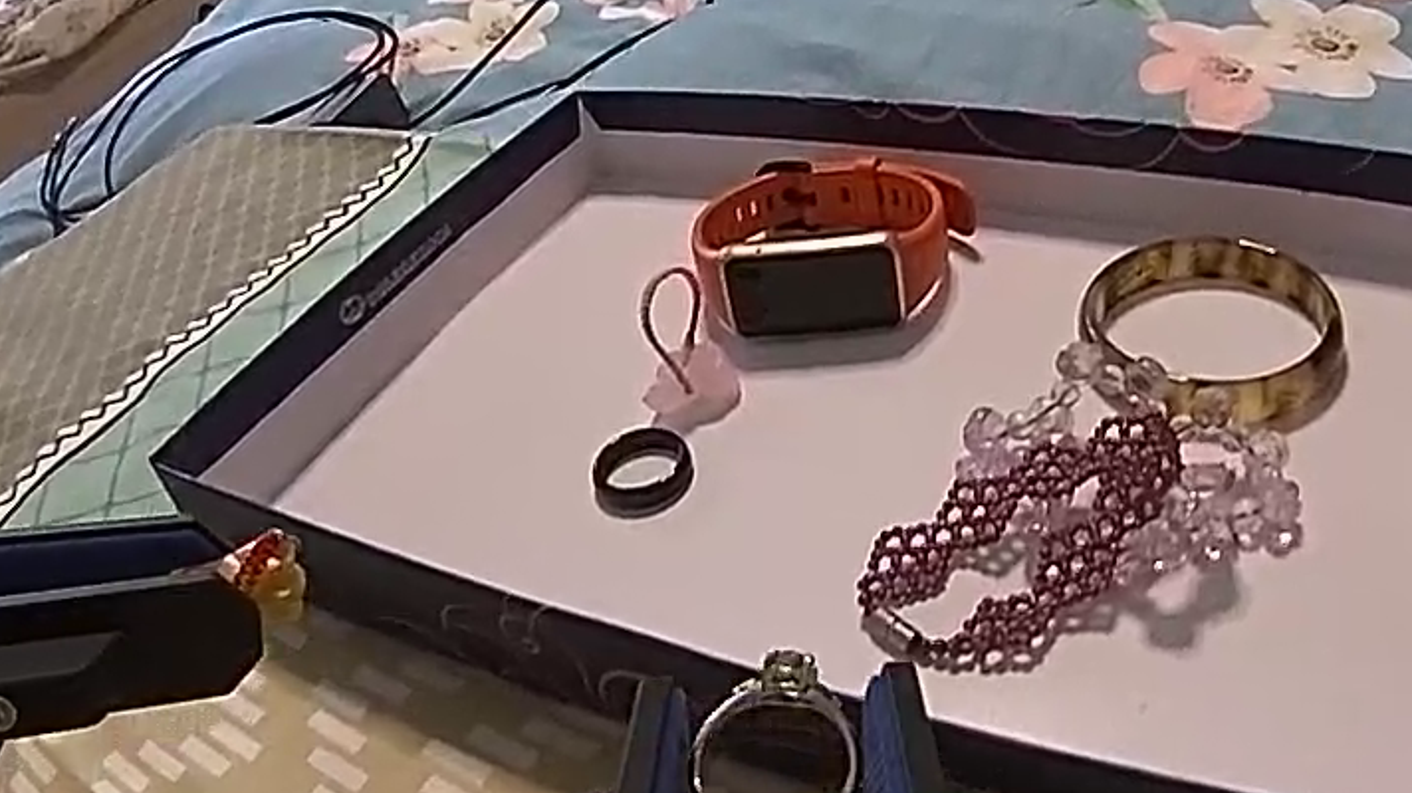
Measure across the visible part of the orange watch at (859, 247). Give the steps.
Real span ≈ 6.4 cm
Edges: (691, 253), (950, 244)
Apparent span = √((950 − 691)² + (253 − 244)²) = 259 px
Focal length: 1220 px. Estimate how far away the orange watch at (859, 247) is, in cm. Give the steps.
Distance = focal length × real span / apparent span = 1220 × 6.4 / 259 = 30.1 cm
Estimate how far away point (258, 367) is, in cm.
28.6
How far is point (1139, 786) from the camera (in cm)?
15.8
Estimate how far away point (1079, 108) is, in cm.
50.3
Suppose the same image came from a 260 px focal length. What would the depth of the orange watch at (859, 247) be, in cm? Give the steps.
Distance = focal length × real span / apparent span = 260 × 6.4 / 259 = 6.4 cm
